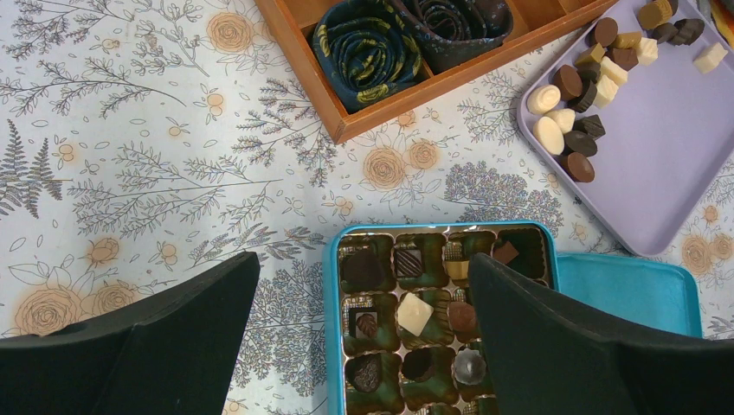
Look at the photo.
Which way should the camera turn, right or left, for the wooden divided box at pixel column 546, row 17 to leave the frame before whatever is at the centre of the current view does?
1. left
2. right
1

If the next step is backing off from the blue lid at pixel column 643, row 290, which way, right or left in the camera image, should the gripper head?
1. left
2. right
1

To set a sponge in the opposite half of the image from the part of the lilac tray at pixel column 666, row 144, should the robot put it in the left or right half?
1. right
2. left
2

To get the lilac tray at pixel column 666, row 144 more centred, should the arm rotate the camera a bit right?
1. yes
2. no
1

